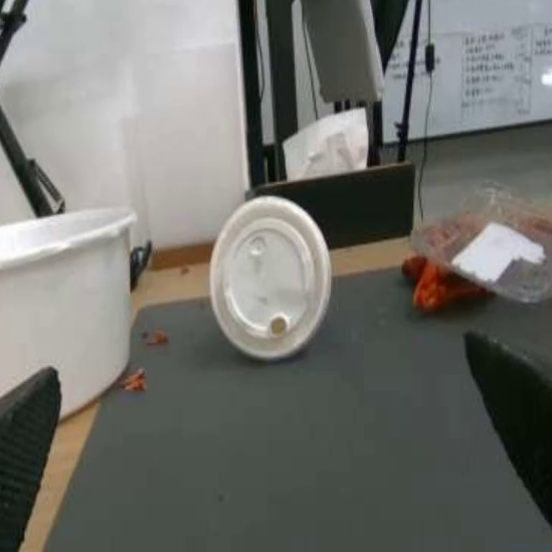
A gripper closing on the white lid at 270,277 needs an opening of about 8 centimeters.
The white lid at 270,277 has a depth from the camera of 34 centimeters.
